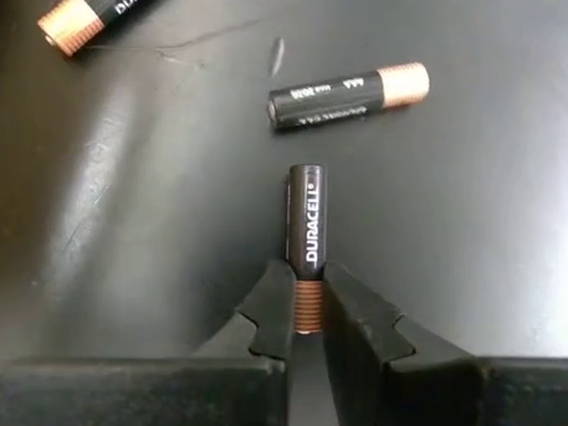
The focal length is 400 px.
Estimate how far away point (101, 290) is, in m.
0.11
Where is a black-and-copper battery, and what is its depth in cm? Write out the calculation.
Position in the image: (336, 98)
Edge pixels: (268, 113), (428, 79)
Apparent span = sqrt((428 - 268)^2 + (113 - 79)^2) = 164 px
True span ≈ 4.6 cm
Depth = focal length * true span / apparent span = 400 * 4.6 / 164 = 11.2 cm
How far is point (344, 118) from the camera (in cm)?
12.1
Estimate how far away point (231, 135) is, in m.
0.12
